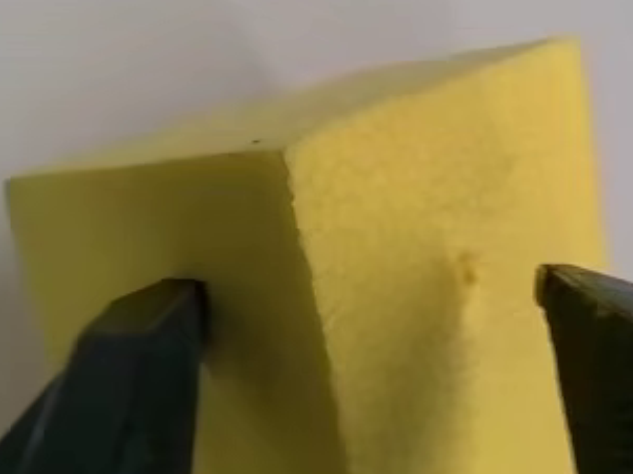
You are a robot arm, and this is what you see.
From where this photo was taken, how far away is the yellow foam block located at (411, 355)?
9.9 centimetres.
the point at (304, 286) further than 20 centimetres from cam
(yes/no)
No.
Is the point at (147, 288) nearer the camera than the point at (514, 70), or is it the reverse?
The point at (147, 288).
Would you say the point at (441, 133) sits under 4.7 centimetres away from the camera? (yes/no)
No.
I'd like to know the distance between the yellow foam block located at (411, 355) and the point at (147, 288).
3.2 centimetres.
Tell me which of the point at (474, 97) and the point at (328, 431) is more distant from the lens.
The point at (474, 97).
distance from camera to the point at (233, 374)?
9.6 centimetres.
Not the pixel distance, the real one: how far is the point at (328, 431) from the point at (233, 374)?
1.4 centimetres.
